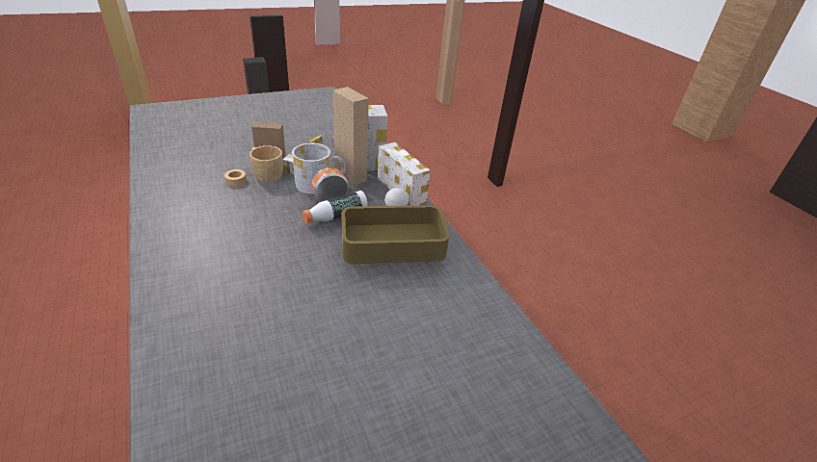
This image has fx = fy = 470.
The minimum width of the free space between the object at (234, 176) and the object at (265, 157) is 2 centimetres.
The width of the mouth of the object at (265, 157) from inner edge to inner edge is 7 centimetres.
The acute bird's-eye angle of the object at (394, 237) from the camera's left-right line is 7 degrees.
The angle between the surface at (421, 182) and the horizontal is 90 degrees.
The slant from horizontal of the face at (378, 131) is 90 degrees.
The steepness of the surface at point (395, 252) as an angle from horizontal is 90 degrees.
